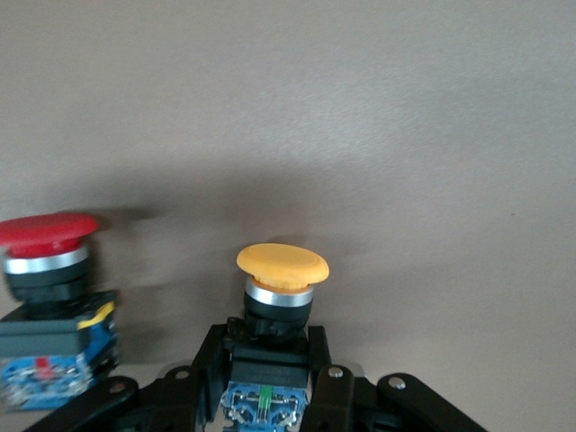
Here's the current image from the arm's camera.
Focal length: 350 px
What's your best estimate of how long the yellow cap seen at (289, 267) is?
Looks like 3.8 centimetres.
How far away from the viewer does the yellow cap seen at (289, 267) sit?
It's 13.8 centimetres away.
